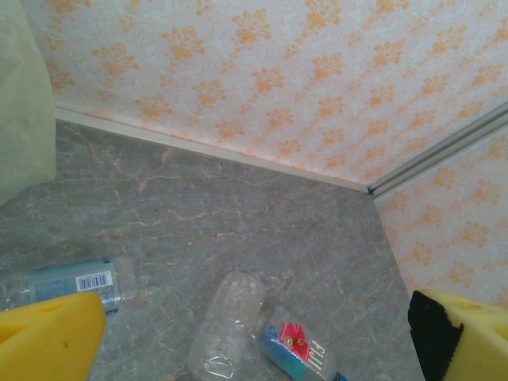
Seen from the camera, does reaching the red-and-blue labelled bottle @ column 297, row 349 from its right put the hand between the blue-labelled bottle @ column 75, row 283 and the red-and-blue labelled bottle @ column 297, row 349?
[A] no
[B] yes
[A] no
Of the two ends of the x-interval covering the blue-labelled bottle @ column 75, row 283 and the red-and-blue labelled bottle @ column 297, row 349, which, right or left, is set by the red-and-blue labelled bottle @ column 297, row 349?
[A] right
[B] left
[A] right
